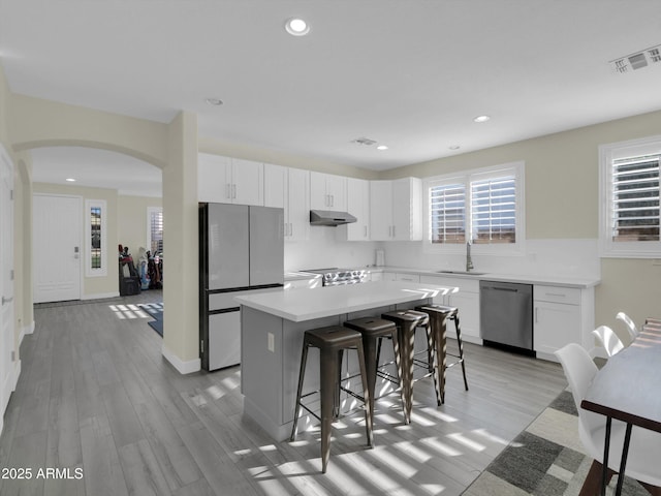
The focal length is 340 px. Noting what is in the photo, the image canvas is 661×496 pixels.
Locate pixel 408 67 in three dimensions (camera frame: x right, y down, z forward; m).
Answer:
(0.60, -1.39, 2.65)

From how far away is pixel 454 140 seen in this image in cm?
448

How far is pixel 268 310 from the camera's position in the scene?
233 centimetres

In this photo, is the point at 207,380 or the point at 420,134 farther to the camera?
the point at 420,134

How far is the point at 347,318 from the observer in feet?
8.90

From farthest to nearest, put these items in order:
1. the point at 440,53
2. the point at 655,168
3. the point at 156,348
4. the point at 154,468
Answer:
the point at 156,348, the point at 655,168, the point at 440,53, the point at 154,468

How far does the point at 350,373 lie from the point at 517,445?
1233 millimetres

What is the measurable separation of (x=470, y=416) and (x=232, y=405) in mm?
1905

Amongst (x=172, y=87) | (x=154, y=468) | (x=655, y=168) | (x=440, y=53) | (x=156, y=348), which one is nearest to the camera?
(x=154, y=468)

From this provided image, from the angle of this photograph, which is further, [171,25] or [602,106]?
[602,106]

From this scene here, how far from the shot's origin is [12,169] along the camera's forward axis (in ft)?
10.1

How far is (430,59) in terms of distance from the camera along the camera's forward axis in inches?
99.3

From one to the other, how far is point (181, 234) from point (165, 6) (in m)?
2.14

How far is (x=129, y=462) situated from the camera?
2.12m

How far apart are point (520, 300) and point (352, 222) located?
257cm

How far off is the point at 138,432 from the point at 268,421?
925 millimetres

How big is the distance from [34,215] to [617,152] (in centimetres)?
997

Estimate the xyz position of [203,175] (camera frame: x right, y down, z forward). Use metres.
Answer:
(-1.44, -0.83, 3.93)

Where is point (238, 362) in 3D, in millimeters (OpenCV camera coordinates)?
(-1024, 1264, 3811)

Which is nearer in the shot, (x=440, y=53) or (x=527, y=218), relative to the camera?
(x=440, y=53)

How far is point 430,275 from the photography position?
4828 millimetres

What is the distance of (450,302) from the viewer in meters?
4.73

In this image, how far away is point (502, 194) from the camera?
4.73m
